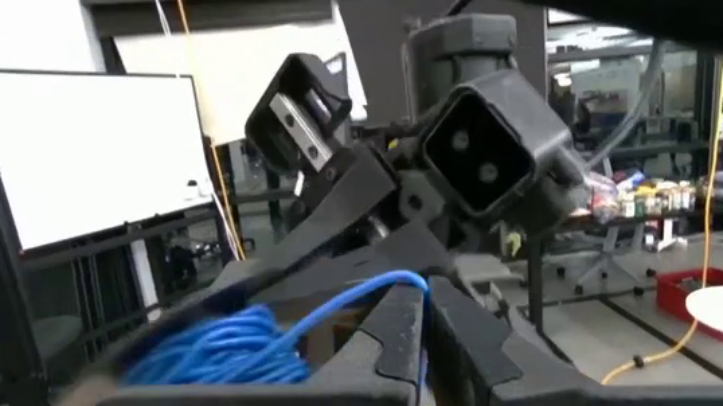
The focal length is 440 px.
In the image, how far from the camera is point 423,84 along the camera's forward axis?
24.5cm

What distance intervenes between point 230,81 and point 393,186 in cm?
318.8

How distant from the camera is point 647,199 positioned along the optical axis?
81.09 inches

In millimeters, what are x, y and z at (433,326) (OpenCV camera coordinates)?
(15, 25, 87)

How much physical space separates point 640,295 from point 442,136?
333.1 centimetres

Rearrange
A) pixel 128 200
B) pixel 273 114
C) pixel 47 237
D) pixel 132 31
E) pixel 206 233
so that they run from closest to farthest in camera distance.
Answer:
pixel 273 114 < pixel 47 237 < pixel 128 200 < pixel 132 31 < pixel 206 233

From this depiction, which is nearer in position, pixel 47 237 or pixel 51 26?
pixel 47 237

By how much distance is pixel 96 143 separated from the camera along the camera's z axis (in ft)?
8.121

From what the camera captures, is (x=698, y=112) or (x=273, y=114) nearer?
(x=273, y=114)

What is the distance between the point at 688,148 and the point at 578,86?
1004 millimetres

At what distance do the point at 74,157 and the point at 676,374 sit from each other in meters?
3.284

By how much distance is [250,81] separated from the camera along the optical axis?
3.131 m

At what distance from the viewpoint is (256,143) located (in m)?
0.228

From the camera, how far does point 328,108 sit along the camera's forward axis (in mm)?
208

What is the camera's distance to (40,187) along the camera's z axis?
7.446 ft

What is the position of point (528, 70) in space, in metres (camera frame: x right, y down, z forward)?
(1.274, -1.004, 3.264)

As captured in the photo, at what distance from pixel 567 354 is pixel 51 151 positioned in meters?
2.939

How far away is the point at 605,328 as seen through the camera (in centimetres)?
249.6

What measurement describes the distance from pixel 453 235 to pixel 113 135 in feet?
9.145

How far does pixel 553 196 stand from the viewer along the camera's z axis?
0.190 meters

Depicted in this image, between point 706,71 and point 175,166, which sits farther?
point 706,71

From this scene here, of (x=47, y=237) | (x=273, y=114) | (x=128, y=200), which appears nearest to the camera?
(x=273, y=114)

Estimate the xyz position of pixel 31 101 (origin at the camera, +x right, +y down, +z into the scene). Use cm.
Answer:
(-163.1, -50.0, 223.6)
